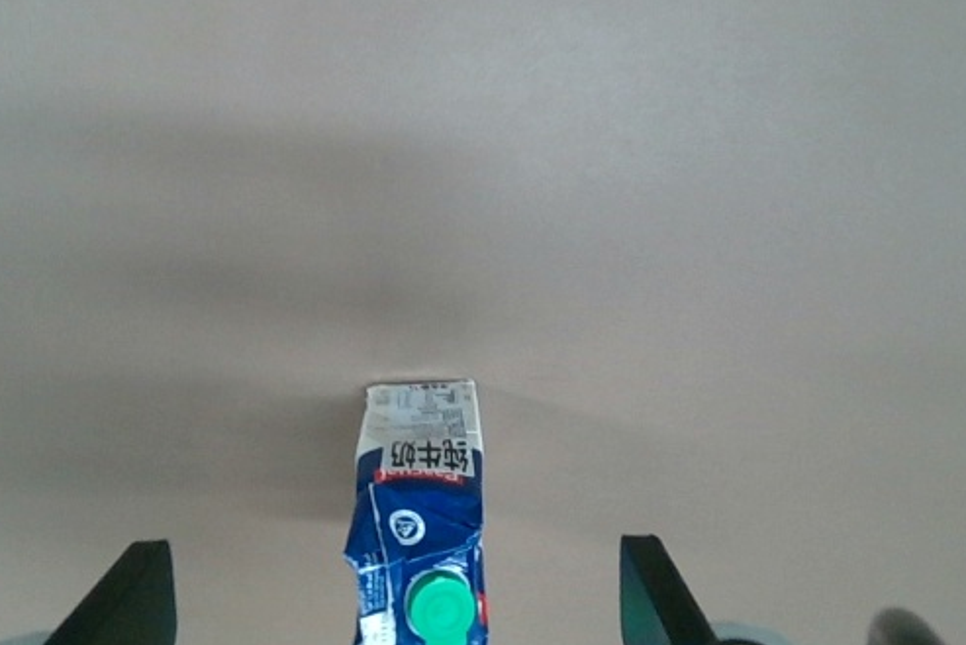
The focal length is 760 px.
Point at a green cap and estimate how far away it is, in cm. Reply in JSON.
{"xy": [439, 595], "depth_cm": 34.8}
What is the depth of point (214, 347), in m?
0.53
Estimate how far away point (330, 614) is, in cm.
57.2
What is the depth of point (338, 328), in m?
0.53
